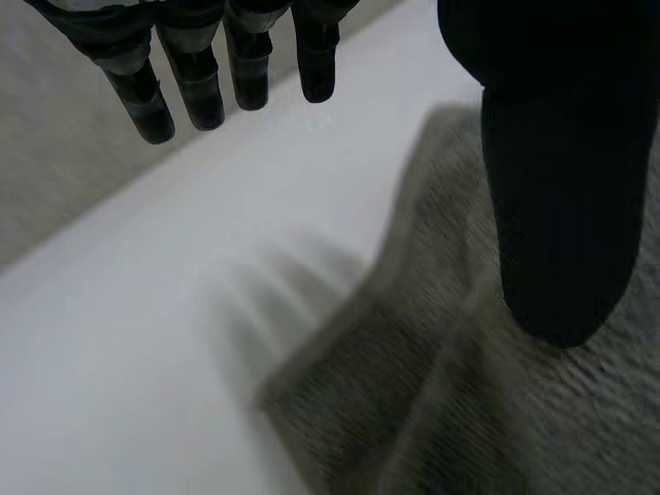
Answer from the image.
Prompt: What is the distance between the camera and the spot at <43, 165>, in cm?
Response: 55.2 cm.

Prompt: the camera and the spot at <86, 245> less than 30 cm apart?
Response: No.

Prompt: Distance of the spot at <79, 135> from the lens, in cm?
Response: 56.3 cm.

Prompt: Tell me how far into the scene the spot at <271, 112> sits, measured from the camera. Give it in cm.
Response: 57.8 cm.

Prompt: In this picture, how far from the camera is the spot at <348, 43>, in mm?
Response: 692 mm.

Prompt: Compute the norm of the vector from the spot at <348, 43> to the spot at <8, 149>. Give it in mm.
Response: 531 mm.

